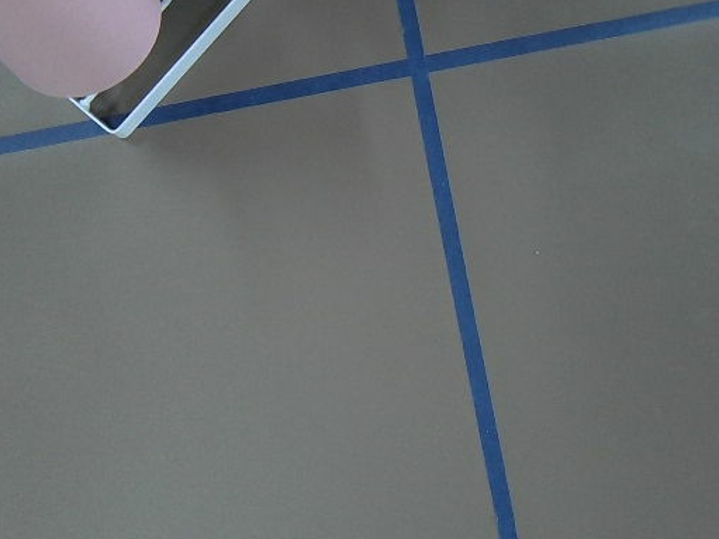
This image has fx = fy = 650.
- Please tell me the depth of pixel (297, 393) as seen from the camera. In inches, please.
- Its depth is about 14.4in.
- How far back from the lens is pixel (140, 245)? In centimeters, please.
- The depth is 36.9cm.
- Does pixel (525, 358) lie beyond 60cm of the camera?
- no
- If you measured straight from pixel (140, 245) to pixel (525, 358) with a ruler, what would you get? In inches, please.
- Close to 8.8in.
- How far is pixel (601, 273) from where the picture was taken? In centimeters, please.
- Roughly 35.7cm from the viewpoint.
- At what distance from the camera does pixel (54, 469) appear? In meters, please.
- Depth: 0.371m.
